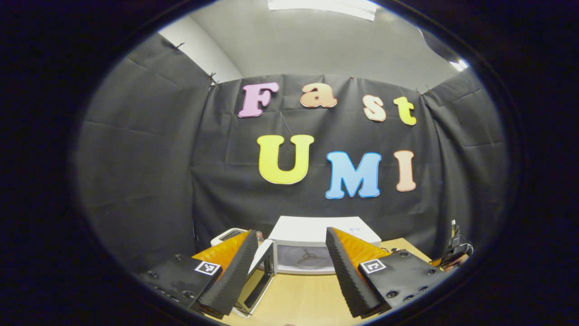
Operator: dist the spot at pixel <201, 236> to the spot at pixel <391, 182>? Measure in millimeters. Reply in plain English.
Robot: The distance separating the spot at pixel <201, 236> and the spot at pixel <391, 182> is roughly 1411 mm.
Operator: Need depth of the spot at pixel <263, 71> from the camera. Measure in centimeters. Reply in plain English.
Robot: The z-distance from the camera to the spot at pixel <263, 71> is 205.6 cm.
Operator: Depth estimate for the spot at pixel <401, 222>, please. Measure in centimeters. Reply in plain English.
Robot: From the viewpoint of this photo, the spot at pixel <401, 222> is 71.0 cm away.
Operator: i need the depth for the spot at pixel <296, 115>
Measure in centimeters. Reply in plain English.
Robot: Measured from the camera, the spot at pixel <296, 115> is 89.8 cm away.
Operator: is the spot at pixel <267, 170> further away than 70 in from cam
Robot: no
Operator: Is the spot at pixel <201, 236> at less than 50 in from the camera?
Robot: yes
